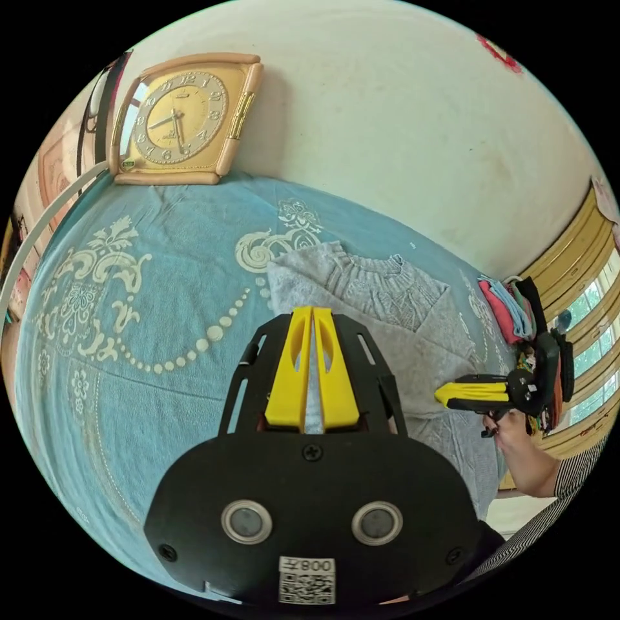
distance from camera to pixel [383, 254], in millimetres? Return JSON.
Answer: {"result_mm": 597}
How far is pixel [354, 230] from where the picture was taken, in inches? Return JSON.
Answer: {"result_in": 24.1}
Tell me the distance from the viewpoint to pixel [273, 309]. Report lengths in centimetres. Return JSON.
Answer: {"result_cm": 34.5}
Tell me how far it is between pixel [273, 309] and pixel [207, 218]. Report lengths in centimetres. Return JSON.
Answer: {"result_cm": 34.3}
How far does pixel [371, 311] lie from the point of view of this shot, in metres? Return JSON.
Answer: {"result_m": 0.430}
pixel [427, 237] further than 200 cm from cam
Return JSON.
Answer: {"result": false}
